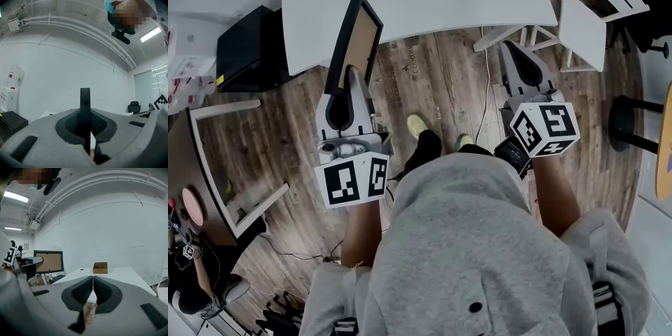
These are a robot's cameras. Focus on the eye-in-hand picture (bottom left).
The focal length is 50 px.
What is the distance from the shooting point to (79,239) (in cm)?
117.6

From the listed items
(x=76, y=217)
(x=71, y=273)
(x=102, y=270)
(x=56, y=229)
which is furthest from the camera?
(x=56, y=229)

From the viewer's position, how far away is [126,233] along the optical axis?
0.69m

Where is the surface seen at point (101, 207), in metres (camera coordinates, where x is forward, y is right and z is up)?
(0.877, 0.371, 1.051)

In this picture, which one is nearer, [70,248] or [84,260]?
[84,260]

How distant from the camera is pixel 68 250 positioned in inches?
54.16

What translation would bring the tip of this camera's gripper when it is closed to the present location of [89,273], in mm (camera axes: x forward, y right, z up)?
(554, 64, -250)

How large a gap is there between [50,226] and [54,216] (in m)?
0.47

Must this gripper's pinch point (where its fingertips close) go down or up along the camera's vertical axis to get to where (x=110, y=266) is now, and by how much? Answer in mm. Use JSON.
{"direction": "down", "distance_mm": 253}

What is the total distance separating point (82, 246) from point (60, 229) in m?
1.05

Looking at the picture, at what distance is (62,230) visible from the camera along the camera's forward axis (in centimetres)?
146.8

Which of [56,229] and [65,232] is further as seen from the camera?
[56,229]

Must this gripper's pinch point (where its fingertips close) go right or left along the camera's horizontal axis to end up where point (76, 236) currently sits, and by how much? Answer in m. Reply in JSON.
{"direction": "left", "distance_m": 0.200}

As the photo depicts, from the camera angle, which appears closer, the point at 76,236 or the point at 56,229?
the point at 76,236

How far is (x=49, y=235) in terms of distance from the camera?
6.121 feet

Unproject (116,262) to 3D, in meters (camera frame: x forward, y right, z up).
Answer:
(0.821, 0.626, -0.212)

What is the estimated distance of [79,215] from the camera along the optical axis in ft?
3.81

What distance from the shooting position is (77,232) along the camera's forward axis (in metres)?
1.20

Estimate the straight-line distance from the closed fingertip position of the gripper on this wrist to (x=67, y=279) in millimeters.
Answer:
581

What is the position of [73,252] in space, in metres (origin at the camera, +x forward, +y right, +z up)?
(1.287, -0.276, -0.004)

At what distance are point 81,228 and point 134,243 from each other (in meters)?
1.20

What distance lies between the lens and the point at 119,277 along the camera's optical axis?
1.337 feet

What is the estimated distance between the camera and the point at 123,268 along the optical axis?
569 millimetres

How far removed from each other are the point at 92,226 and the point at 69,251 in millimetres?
884

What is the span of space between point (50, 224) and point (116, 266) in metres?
2.79

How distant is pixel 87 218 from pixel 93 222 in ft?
0.66

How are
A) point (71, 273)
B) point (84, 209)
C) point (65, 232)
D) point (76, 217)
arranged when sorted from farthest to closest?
point (65, 232) → point (76, 217) → point (84, 209) → point (71, 273)
